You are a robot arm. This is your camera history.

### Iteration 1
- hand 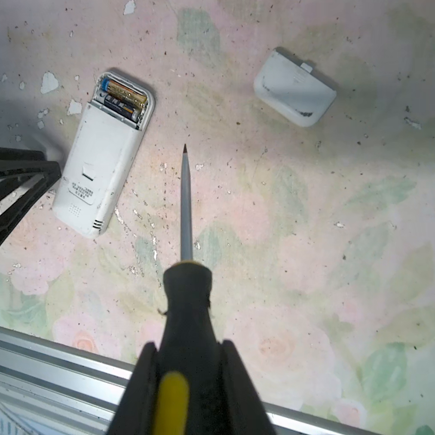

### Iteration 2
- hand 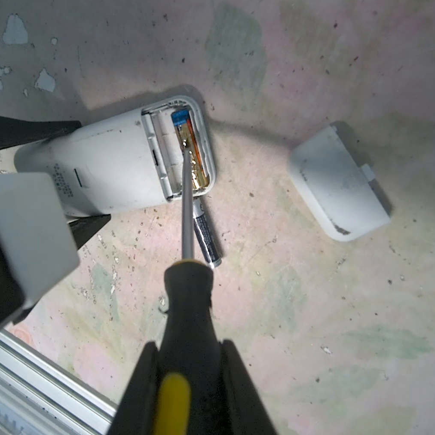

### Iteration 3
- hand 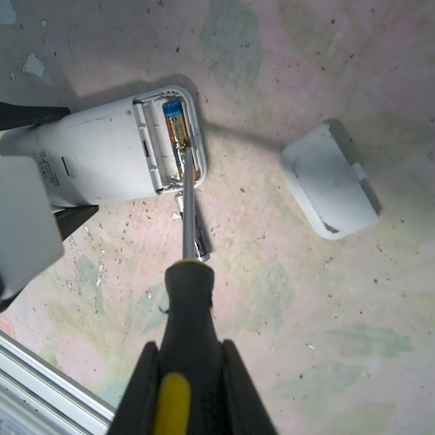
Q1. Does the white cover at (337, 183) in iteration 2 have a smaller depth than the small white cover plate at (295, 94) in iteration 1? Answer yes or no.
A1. Yes.

